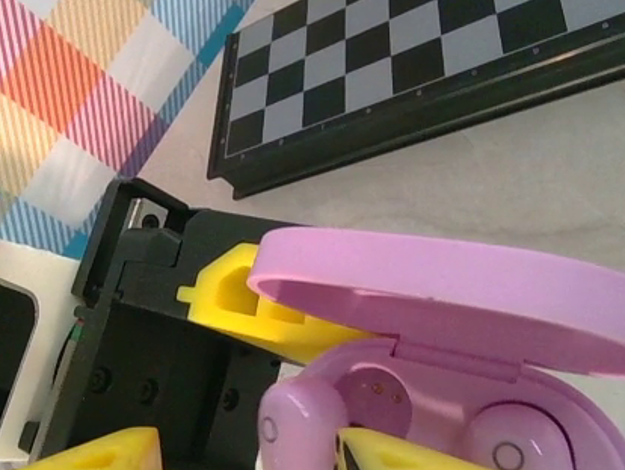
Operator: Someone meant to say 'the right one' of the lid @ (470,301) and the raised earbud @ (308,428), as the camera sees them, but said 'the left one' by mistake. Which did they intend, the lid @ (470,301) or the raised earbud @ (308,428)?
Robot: The lid.
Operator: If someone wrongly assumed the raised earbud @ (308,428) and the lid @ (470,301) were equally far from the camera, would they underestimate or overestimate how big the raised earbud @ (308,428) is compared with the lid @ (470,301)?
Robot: Underestimate.
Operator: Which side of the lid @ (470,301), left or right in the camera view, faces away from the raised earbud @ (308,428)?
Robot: Right.
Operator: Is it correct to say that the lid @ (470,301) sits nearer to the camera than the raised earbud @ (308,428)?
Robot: Yes.
